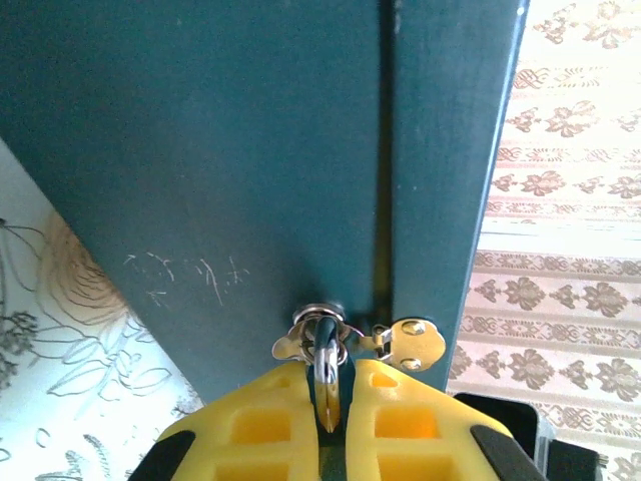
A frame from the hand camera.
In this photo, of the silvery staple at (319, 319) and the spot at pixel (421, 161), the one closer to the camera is the spot at pixel (421, 161).
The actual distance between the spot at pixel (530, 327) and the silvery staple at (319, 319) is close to 29.1 inches.
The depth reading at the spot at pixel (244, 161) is 2.6 inches.
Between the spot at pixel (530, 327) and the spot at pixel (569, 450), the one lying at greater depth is the spot at pixel (530, 327).
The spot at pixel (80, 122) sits 2.6 inches from the camera.
